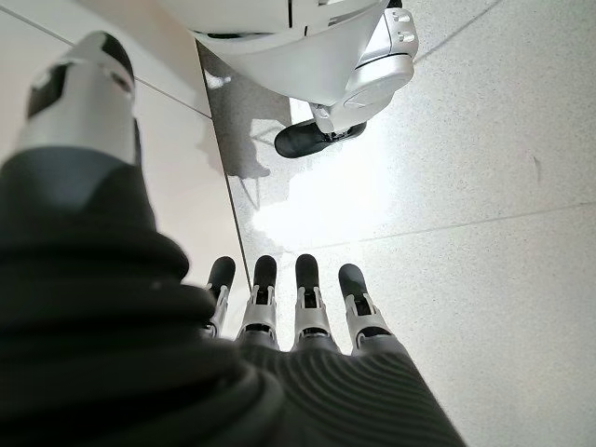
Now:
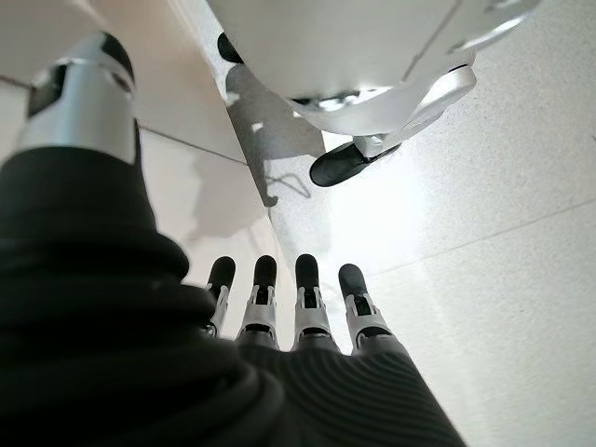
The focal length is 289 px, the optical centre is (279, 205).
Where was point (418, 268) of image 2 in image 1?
[355, 248]
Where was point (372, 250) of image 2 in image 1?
[318, 225]
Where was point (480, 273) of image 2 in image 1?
[406, 261]
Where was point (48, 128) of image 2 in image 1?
on the gripper
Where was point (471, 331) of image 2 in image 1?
[388, 310]
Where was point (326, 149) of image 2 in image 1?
[292, 119]
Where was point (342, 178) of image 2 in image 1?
[305, 152]
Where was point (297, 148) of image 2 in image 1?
[267, 113]
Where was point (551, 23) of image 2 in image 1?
[527, 41]
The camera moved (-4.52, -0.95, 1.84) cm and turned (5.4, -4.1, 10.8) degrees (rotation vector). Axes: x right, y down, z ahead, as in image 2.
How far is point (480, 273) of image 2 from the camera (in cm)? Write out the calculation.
Same point in image 1: (406, 261)
Lens distortion: too large to triangulate
Depth ≈ 54.5 cm
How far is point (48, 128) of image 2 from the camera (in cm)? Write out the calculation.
Same point in image 1: it moves with the camera, so can't triangulate
Depth ≈ 5.8 cm
